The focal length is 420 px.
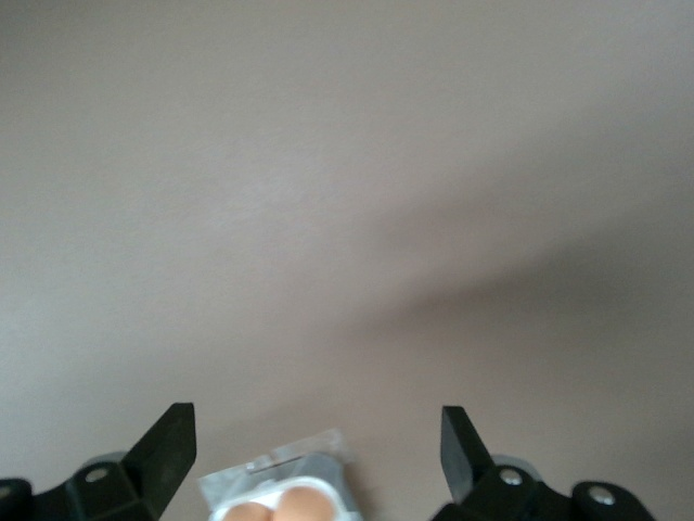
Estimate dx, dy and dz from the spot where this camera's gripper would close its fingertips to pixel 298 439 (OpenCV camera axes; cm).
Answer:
(-2.9, 7.7, 15.9)

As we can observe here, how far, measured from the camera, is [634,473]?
0.290m

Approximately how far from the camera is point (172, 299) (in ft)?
1.041

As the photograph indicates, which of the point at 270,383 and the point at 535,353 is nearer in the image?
the point at 535,353

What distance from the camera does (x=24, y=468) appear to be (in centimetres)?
36.8

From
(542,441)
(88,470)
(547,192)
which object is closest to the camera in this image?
(88,470)

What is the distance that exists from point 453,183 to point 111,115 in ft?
0.808

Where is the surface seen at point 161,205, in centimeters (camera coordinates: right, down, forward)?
(-13.8, -4.1, 30.5)

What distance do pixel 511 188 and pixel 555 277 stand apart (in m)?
0.066

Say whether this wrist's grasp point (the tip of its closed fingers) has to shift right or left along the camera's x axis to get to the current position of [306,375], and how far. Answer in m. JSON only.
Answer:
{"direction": "left", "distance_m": 0.022}

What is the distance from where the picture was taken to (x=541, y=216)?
0.269 meters

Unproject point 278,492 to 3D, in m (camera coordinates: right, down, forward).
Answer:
(-0.051, 0.165, 0.299)

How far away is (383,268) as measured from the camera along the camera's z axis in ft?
0.951

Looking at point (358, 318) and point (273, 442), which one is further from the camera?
point (273, 442)

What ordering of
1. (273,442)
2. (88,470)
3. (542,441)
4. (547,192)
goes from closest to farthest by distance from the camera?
1. (88,470)
2. (547,192)
3. (542,441)
4. (273,442)

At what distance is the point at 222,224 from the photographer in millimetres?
301

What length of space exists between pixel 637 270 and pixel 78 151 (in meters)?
0.396

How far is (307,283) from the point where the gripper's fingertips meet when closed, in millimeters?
144

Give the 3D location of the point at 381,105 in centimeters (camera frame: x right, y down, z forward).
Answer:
(2.0, -10.1, 27.1)

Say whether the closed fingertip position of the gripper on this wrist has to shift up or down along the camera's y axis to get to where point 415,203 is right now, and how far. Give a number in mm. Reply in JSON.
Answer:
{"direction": "up", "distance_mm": 99}

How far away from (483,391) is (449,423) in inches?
6.99

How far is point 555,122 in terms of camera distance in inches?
10.16

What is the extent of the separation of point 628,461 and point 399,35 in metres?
0.326

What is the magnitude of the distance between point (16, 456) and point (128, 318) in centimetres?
17.9

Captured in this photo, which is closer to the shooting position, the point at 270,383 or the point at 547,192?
the point at 547,192

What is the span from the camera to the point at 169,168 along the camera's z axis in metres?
0.299

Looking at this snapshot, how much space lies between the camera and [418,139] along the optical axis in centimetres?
27.2
